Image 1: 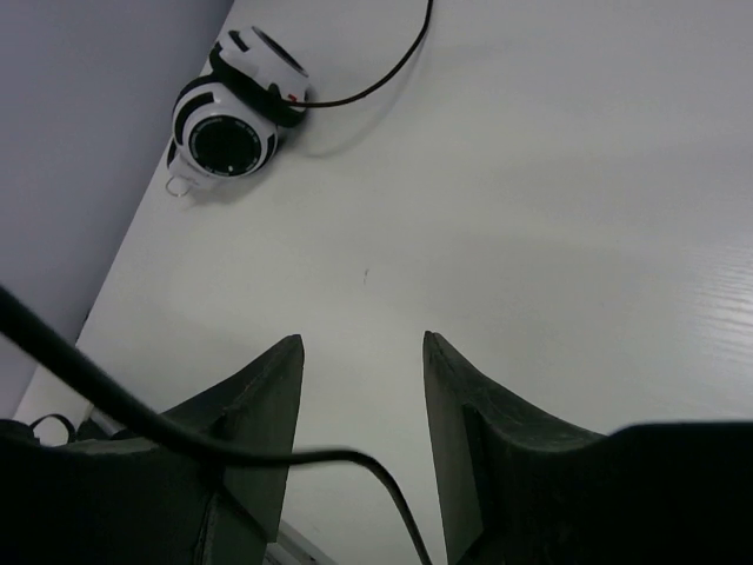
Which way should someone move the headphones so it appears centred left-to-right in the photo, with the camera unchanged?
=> right
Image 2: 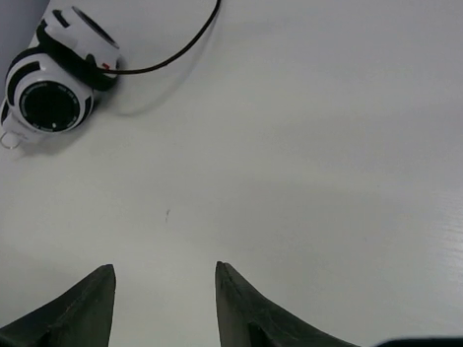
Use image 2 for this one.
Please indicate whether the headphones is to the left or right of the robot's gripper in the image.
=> left
